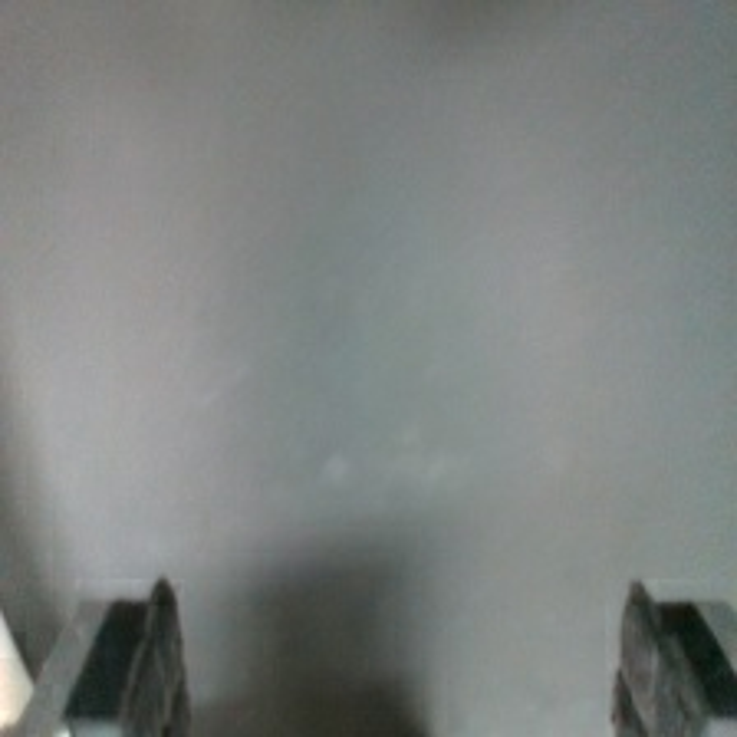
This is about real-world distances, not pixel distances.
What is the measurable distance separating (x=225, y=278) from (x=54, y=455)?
5.3 centimetres

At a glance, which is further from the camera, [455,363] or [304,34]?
[455,363]

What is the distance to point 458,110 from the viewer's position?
0.346ft

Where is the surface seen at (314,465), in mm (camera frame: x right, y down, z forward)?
(-16, 15, 136)

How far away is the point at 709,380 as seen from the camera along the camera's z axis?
0.136m

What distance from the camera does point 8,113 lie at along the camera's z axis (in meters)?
0.099

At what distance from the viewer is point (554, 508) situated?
149mm

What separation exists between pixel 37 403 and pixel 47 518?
2.2cm

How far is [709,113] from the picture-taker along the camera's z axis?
109mm

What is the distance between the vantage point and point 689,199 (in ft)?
0.382

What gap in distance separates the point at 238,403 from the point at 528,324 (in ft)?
0.234

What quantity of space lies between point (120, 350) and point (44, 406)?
0.021 metres

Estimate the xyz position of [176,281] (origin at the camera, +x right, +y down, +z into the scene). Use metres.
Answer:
(-0.043, -0.010, 0.115)

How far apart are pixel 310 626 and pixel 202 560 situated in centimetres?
3.5

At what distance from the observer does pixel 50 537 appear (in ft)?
0.452

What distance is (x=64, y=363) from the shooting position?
120mm

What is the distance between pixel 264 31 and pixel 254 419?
5.5cm

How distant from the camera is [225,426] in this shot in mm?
130

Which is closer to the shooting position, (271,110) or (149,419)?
(271,110)

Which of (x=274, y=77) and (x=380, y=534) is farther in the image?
(x=380, y=534)

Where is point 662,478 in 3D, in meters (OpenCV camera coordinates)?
(0.082, 0.018, 0.148)
